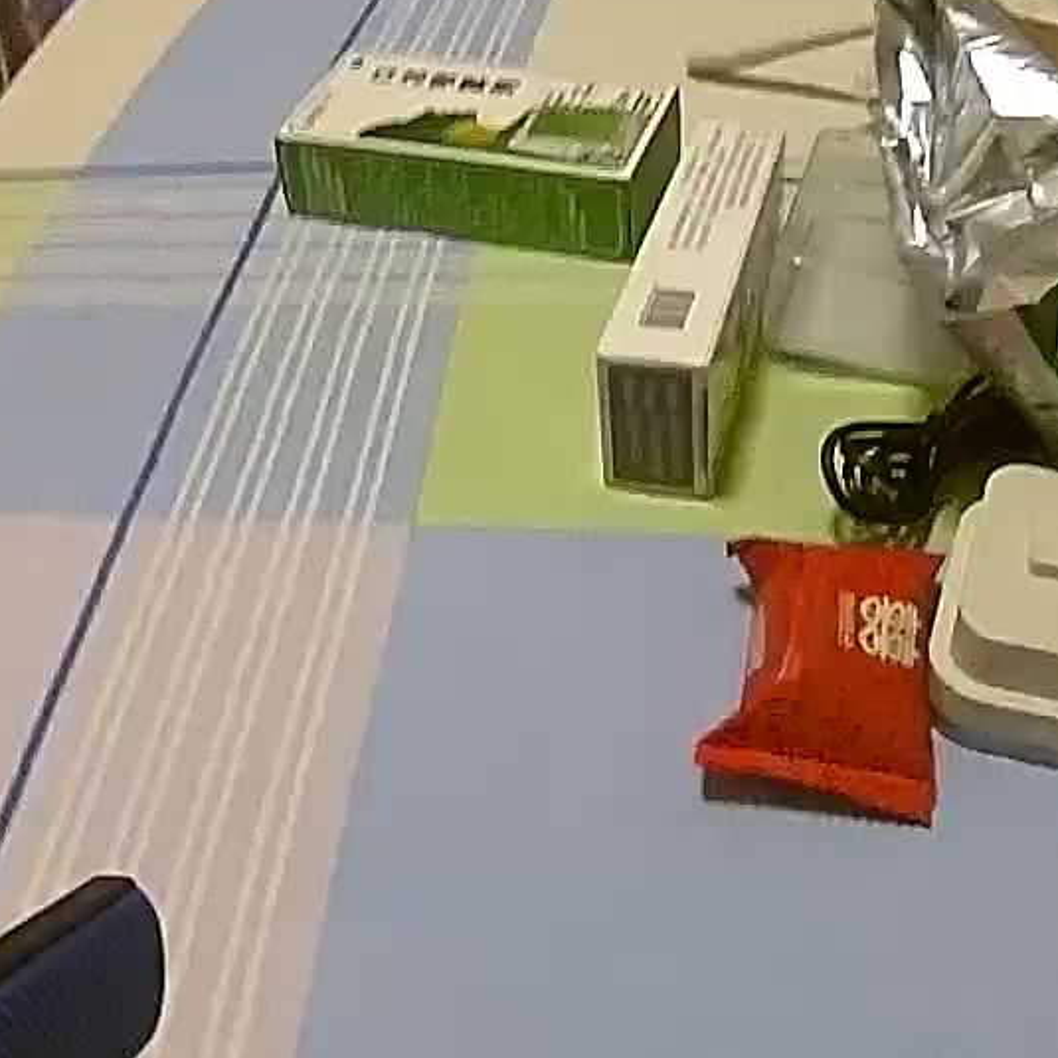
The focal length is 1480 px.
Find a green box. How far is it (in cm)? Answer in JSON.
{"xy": [481, 159], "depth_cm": 41.8}
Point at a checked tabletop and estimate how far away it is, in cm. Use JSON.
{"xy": [481, 960], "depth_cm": 25.9}
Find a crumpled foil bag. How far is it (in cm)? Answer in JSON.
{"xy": [1005, 149], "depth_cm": 35.1}
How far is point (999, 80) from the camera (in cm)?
35.7
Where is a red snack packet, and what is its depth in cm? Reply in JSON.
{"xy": [827, 677], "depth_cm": 28.5}
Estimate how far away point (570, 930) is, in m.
0.26
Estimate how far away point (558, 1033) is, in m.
0.25
